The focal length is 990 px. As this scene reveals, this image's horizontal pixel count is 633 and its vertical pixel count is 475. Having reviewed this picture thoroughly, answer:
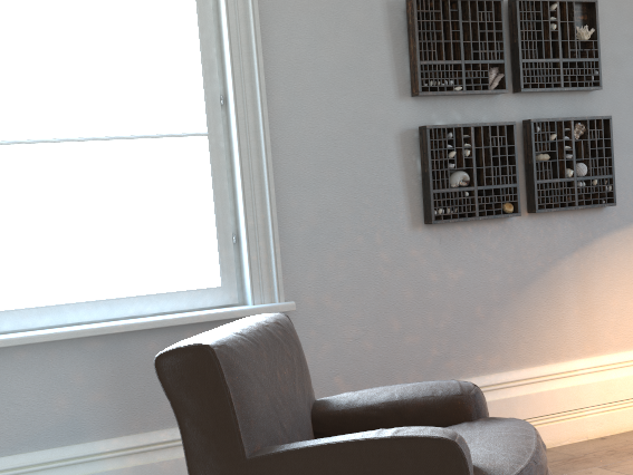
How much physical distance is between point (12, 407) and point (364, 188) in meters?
1.65

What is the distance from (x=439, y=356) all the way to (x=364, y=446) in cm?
192

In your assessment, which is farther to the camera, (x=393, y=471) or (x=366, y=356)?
(x=366, y=356)

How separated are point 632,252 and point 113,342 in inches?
100

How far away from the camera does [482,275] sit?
14.4 feet

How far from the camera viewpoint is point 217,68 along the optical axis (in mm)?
3858

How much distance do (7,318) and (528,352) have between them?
2.29 m

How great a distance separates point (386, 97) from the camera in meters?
4.18

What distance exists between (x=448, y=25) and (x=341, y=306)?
1288 millimetres

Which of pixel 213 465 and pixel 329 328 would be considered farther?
pixel 329 328

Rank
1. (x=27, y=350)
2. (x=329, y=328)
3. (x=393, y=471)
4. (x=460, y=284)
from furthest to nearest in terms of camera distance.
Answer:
(x=460, y=284)
(x=329, y=328)
(x=27, y=350)
(x=393, y=471)

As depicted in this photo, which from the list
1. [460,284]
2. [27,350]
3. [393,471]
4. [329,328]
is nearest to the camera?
[393,471]

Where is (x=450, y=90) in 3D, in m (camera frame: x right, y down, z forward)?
(0.57, -0.63, 4.30)

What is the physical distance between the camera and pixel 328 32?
4.06m

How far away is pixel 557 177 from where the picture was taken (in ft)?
14.8

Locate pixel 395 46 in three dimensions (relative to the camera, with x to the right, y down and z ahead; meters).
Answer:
(0.33, -0.81, 4.21)

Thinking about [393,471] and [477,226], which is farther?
[477,226]

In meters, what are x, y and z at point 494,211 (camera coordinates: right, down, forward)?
(0.76, -0.11, 4.35)

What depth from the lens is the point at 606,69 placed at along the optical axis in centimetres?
476

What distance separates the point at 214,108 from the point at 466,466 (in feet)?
6.48

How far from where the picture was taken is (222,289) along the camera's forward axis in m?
3.84

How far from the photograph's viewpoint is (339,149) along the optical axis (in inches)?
160

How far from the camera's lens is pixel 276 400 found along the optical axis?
2.71m
